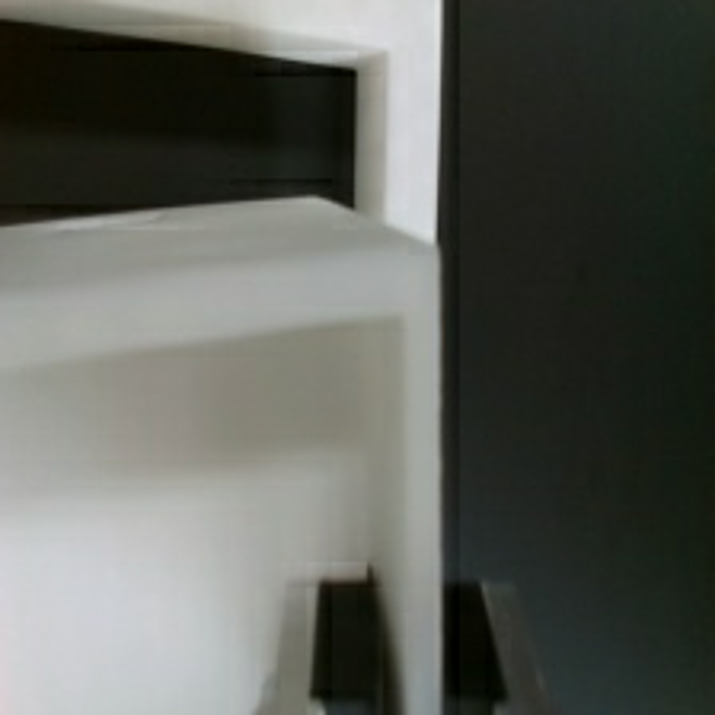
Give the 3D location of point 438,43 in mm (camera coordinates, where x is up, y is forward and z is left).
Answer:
(58, 169, -25)

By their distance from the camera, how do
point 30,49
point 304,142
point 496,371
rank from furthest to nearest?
point 496,371, point 304,142, point 30,49

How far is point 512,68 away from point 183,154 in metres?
0.137

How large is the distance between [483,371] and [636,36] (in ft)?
0.390

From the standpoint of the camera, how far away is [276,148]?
0.185 m

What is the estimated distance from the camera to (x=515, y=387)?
0.235 meters

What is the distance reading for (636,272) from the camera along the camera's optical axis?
0.840 ft

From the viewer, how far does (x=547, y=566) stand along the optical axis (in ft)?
0.828

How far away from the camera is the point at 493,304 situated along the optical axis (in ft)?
0.742

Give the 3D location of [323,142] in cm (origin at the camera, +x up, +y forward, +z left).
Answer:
(4.5, 19.1, 1.5)

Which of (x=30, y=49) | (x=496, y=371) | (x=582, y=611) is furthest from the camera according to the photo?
(x=582, y=611)

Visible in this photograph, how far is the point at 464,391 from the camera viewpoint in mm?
225

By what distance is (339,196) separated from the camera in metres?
0.194

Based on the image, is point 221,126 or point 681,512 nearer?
point 221,126

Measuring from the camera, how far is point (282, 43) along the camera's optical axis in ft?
0.536

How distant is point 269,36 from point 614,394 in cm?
19.9

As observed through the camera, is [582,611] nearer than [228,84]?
No

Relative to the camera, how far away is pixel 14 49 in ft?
0.502

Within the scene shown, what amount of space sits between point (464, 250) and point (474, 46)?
48 mm

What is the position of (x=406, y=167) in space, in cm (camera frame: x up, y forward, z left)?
(3.5, 17.0, -1.5)

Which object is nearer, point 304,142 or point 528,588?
point 304,142

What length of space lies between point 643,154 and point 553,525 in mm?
112

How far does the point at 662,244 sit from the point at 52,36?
273mm
